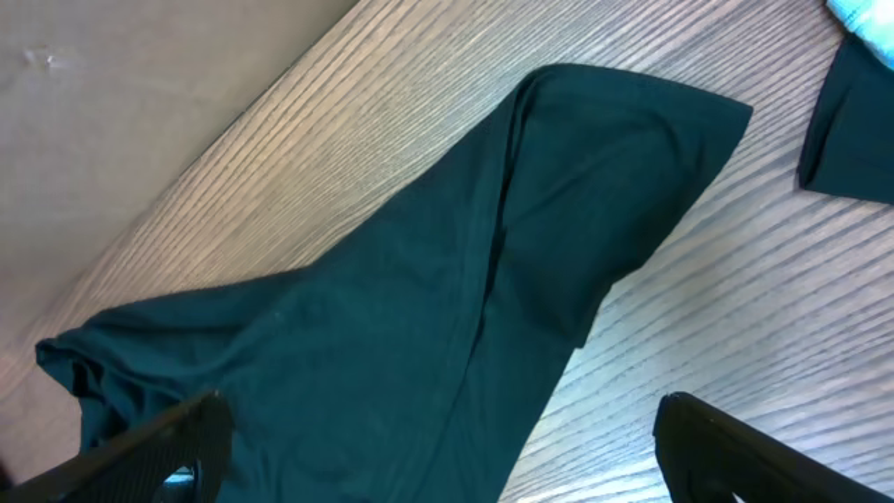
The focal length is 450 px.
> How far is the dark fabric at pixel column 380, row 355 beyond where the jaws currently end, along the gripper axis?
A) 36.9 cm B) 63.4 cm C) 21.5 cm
C
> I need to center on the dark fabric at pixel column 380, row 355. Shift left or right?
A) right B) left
B
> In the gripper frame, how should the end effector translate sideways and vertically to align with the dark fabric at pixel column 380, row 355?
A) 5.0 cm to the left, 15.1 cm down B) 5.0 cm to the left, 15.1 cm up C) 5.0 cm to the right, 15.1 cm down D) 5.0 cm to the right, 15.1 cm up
A
